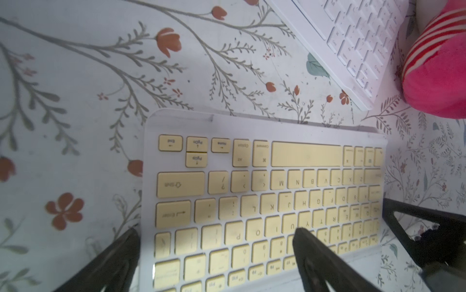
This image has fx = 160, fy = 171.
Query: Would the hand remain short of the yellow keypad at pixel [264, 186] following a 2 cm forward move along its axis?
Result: yes
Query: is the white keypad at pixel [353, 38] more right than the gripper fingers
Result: yes
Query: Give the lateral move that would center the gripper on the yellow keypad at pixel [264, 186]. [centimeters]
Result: right by 3.1
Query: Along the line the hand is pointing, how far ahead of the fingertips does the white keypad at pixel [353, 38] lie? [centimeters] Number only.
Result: 11.5
